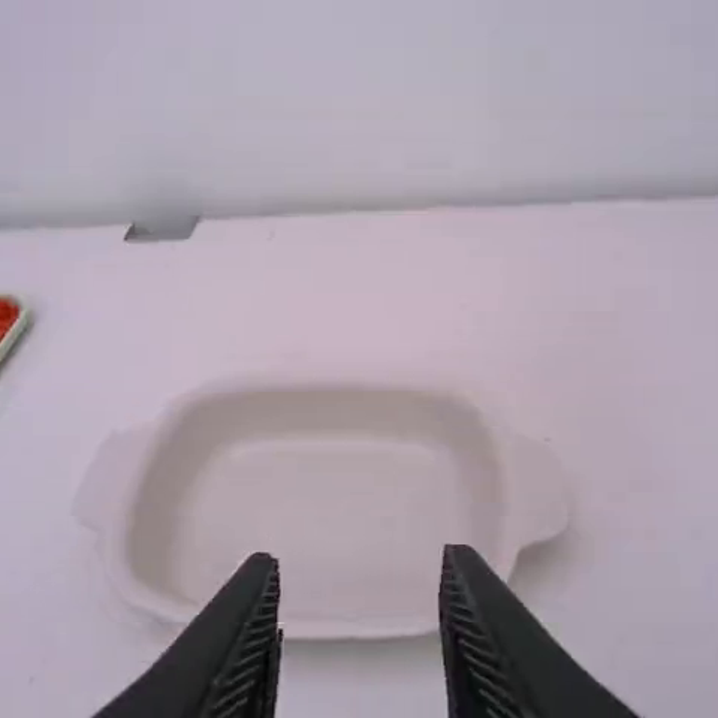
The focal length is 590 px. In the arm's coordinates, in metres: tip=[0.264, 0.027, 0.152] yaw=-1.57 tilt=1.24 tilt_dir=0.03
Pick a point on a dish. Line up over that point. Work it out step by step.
Dish: at (326, 479)
Going straight down, the gripper lands: below the picture
Error right in the picture ≈ -0.037 m
Error up in the picture ≈ 0.150 m
Picture right, in the arm's axes = (cos(yaw), sin(yaw)) = (cos(-1.57), sin(-1.57)) = (0.001, -1.000)
Picture up, in the arm's axes = (-sin(yaw), cos(yaw)) = (1.000, 0.001)
Move = error right × picture right + error up × picture up = -0.037 × (0.001, -1.000) + 0.150 × (1.000, 0.001) = (0.150, 0.037) m
Target = tip + move = (0.264, 0.027) + (0.150, 0.037) = (0.414, 0.064) m
Length of the move = √(0.150² + 0.037²) = 0.154 m
Lined up before the move (within 0.02 m)? 0.154 ≥ 0.02, so no
